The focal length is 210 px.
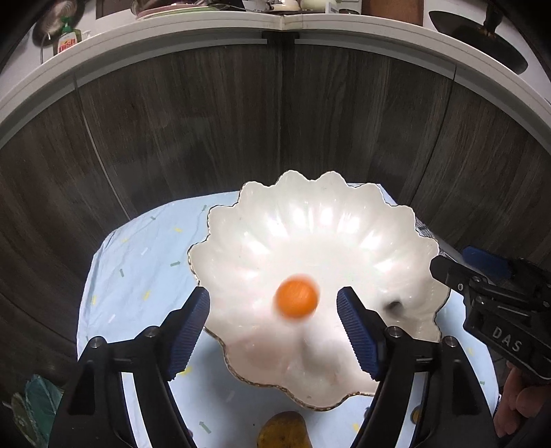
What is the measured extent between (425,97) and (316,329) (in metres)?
0.402

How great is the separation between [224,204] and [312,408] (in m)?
0.316

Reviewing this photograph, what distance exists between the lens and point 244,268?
25.6cm

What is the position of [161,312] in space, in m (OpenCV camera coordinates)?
(-0.137, 0.097, 0.222)

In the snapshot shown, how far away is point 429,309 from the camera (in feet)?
0.559

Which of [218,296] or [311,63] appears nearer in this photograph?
[218,296]

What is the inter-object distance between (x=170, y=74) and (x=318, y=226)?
1.205ft

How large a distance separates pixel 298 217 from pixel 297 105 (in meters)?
0.336

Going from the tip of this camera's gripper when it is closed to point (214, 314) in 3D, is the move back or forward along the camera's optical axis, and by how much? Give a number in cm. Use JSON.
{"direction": "forward", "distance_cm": 5.0}

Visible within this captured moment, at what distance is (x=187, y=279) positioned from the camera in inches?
10.07

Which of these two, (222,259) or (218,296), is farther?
(222,259)

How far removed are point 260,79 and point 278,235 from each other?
37.8 cm

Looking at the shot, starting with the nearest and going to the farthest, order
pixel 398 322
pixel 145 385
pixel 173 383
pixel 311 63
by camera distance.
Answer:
1. pixel 145 385
2. pixel 173 383
3. pixel 398 322
4. pixel 311 63

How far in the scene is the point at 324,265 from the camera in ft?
0.875

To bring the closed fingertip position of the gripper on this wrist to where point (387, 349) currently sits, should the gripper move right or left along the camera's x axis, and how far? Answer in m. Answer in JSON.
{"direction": "right", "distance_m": 0.045}

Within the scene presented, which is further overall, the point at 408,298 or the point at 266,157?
the point at 266,157

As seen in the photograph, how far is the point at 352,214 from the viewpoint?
294 mm

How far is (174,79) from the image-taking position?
272 mm

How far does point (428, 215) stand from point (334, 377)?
378 mm

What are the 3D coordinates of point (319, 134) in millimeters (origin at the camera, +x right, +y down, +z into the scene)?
(111, -240, 463)

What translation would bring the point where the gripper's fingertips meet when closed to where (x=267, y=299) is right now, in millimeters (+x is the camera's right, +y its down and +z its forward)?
(-6, 40, 105)

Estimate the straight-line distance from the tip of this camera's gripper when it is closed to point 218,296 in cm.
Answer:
9.7

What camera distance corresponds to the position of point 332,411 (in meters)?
0.153

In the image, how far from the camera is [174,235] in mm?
304

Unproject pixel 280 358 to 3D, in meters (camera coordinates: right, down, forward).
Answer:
(0.007, 0.122, 0.182)

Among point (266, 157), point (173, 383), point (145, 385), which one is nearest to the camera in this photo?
point (145, 385)

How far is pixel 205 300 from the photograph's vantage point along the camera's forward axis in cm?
10.6
